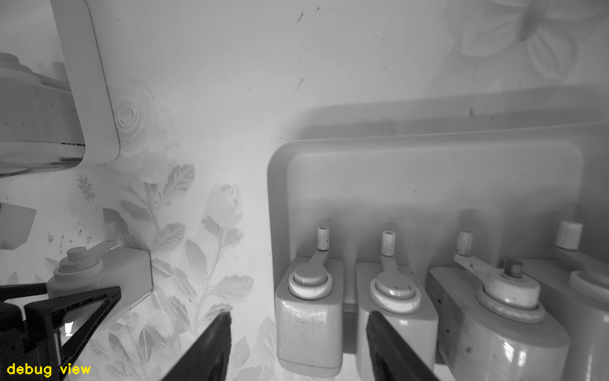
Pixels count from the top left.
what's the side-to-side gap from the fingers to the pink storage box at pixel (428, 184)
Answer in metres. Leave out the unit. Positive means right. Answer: 0.120
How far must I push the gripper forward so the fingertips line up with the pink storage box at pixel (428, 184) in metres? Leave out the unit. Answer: 0.122
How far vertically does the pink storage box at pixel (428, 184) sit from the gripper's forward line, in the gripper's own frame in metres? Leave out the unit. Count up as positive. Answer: 0.010
